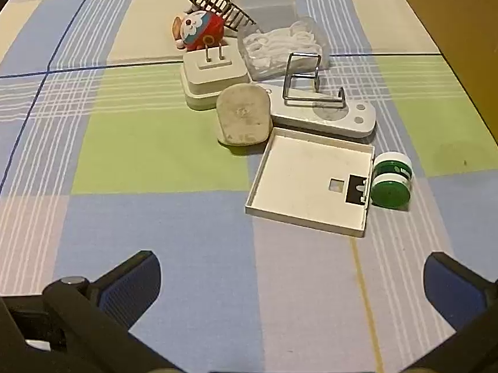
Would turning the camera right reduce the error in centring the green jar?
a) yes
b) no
a
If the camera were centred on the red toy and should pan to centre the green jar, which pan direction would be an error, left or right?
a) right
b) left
b
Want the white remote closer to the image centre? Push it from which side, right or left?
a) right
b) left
a
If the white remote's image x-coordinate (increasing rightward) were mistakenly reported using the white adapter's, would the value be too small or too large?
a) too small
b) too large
a
